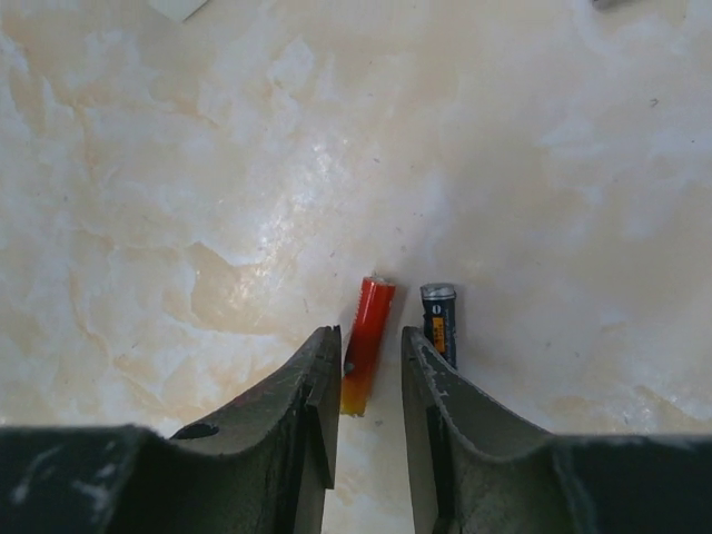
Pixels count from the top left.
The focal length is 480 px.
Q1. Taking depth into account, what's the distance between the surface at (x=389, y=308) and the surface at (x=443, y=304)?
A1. About 20 millimeters, straight-line.

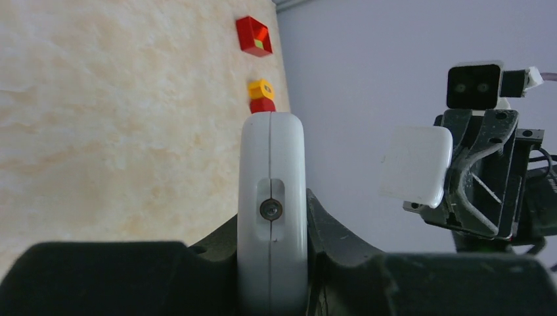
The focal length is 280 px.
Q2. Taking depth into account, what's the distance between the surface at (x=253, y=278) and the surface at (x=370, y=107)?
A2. About 793 millimeters, straight-line.

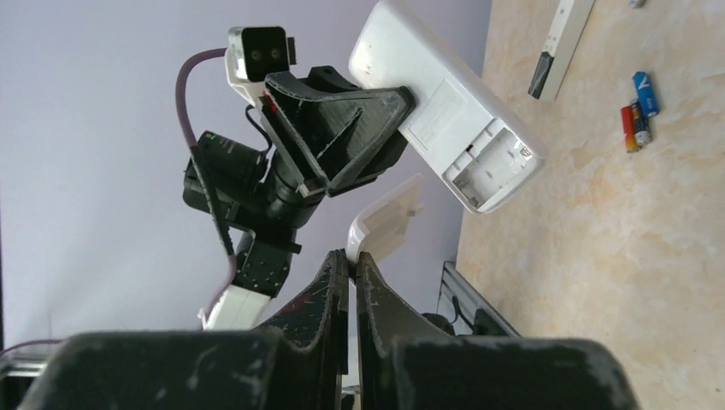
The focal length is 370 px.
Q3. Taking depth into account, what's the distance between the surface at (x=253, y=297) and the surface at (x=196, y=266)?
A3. About 452 millimeters, straight-line.

